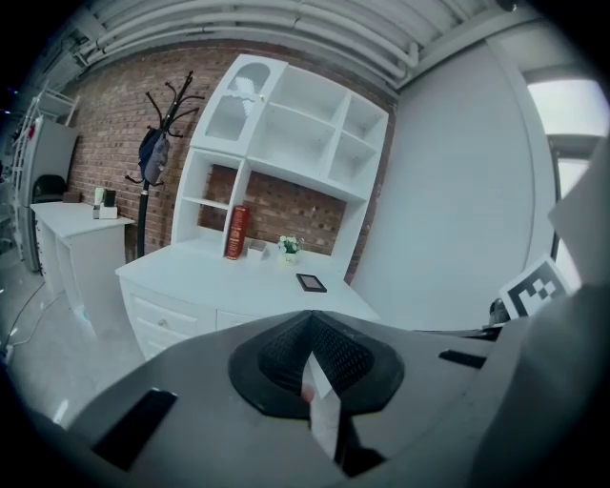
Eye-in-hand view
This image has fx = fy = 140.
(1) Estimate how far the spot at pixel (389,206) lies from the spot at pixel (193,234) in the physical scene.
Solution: 54.5 inches
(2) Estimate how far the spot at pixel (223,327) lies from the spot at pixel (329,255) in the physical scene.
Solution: 32.4 inches
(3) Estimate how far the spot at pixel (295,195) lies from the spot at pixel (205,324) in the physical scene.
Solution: 34.9 inches
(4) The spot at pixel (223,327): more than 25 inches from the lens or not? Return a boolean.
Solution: False
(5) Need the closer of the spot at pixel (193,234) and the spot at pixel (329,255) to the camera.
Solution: The spot at pixel (193,234)
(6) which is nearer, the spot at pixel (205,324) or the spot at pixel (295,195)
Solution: The spot at pixel (205,324)
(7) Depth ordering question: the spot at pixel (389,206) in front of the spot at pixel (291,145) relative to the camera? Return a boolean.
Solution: False
